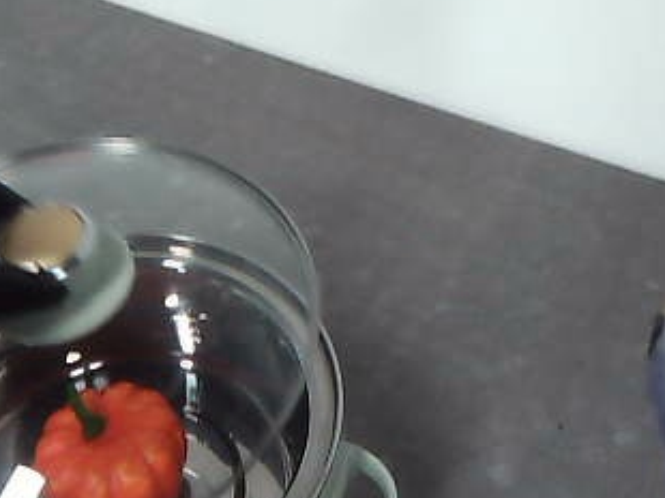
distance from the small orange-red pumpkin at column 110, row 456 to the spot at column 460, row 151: 0.469 meters.
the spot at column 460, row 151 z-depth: 0.868 meters.
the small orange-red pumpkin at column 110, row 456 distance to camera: 0.508 meters.
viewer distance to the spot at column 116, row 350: 0.597 meters.
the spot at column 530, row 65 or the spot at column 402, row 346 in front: The spot at column 402, row 346.
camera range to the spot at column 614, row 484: 0.637 meters.
